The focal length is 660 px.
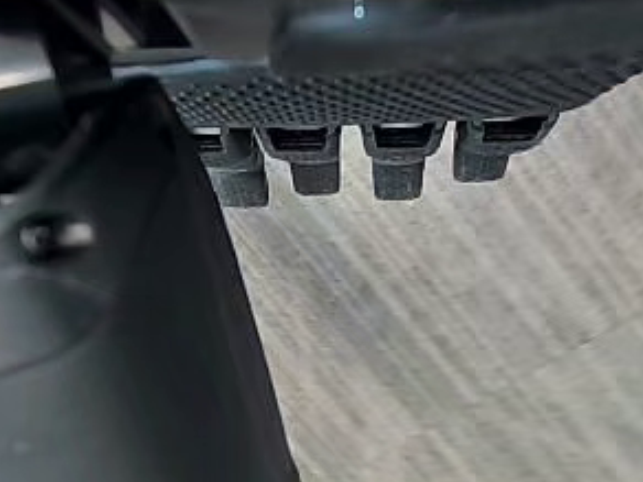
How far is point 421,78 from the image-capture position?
0.300 ft

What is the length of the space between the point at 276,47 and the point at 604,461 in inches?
30.72

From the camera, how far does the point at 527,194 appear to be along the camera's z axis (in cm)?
67.2

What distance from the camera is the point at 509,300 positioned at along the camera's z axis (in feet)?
2.32

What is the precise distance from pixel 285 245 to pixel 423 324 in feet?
0.60

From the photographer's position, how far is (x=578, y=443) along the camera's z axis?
28.66 inches

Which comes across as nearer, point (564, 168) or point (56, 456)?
point (56, 456)

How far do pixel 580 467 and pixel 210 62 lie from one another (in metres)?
0.78

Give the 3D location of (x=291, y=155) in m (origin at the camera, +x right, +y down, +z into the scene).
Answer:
(-0.006, -0.016, 0.132)

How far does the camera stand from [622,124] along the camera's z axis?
2.049 ft

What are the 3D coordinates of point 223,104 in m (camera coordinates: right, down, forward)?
(-0.013, -0.019, 0.095)

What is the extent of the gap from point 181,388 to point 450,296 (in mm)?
693

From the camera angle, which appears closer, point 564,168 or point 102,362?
point 102,362

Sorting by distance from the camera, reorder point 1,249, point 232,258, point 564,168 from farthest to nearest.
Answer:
point 564,168, point 232,258, point 1,249

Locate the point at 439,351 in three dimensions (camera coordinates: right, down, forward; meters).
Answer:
(0.136, 0.126, 0.753)

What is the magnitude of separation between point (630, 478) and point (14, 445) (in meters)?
0.81

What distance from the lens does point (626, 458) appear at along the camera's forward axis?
0.71m

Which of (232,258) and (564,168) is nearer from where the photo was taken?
(232,258)

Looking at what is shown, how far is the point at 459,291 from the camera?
72.5 centimetres

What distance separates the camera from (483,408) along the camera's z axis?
0.75 meters

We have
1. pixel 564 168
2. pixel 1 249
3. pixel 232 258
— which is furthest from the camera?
pixel 564 168

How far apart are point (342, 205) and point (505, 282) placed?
0.20 metres

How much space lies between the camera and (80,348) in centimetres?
4.9
